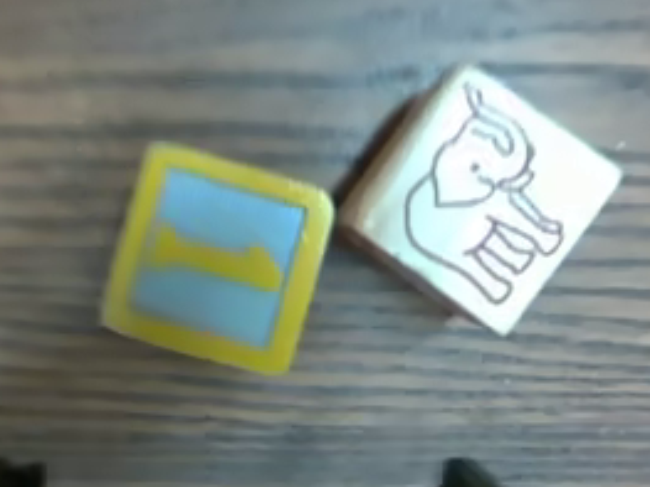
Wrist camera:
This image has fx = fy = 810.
Q: If something were placed exactly halfway between the pale wooden cube at (478, 201) and the yellow-edged cube at (223, 238), would it appear to the left of the pale wooden cube at (478, 201)?
A: yes
Q: Suppose a gust pushed the pale wooden cube at (478, 201) rightward in the camera's view. Would that bring it nearer to the yellow-edged cube at (223, 238) side to side?
A: no
